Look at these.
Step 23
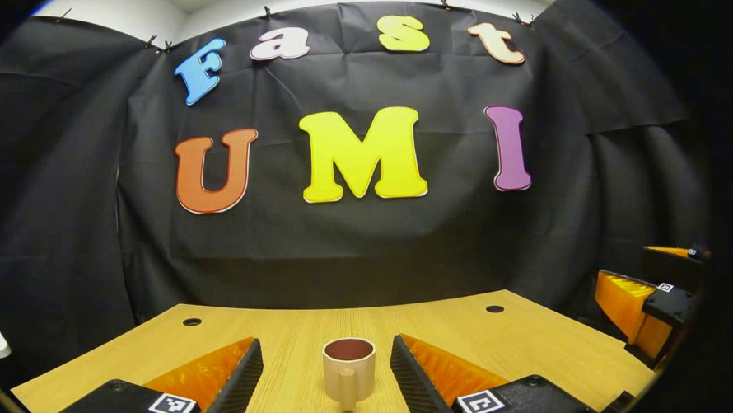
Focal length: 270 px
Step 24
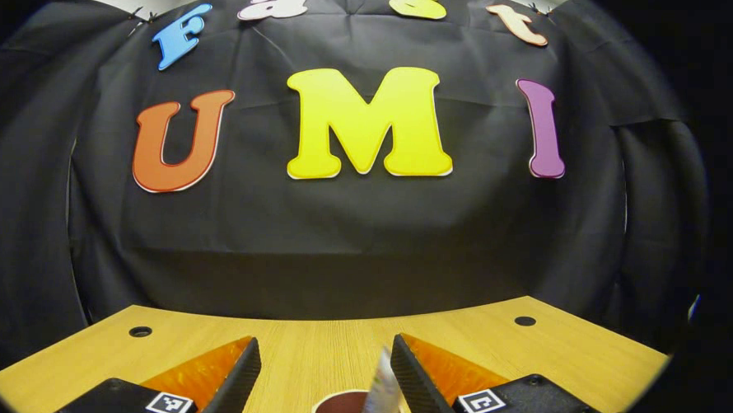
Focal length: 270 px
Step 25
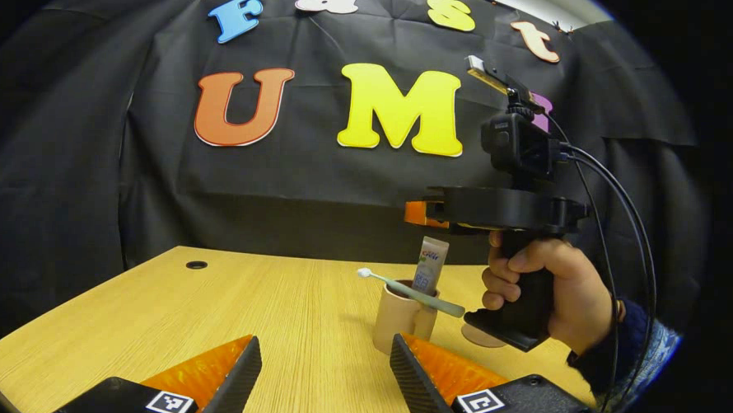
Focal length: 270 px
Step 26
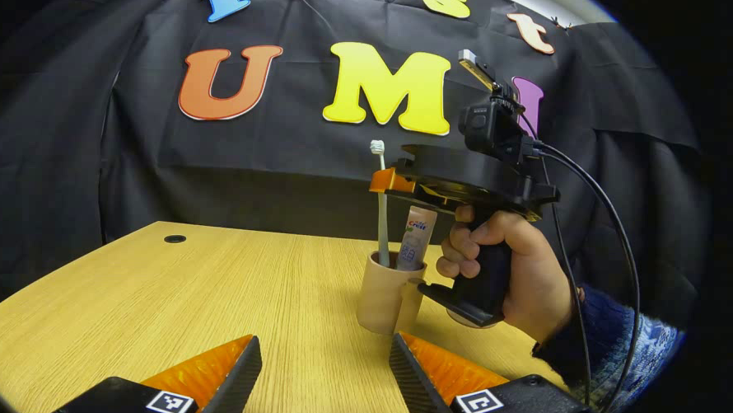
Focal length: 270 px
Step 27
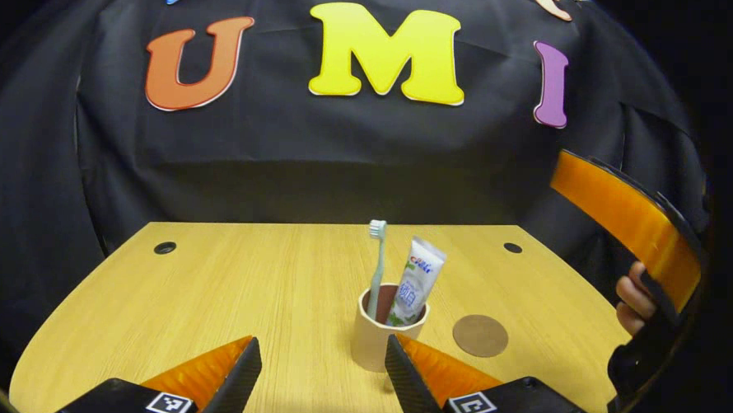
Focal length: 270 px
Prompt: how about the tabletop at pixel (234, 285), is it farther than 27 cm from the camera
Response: yes

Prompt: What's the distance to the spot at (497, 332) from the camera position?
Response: approx. 30.7 cm

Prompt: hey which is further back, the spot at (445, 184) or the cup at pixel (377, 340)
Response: the spot at (445, 184)

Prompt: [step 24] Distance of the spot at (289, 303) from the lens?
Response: approx. 49.9 cm

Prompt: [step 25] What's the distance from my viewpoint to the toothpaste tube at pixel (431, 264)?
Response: approx. 30.0 cm

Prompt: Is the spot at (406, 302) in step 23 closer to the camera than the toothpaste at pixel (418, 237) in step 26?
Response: no

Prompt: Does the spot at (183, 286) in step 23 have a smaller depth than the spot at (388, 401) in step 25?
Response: no

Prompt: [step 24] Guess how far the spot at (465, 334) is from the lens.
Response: approx. 41.5 cm

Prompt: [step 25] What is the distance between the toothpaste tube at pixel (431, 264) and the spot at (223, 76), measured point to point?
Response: approx. 78.7 cm

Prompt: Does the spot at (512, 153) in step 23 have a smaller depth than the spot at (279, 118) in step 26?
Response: no

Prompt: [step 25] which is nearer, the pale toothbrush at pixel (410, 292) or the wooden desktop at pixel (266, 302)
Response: the pale toothbrush

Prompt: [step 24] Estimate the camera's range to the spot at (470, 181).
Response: approx. 54.4 cm

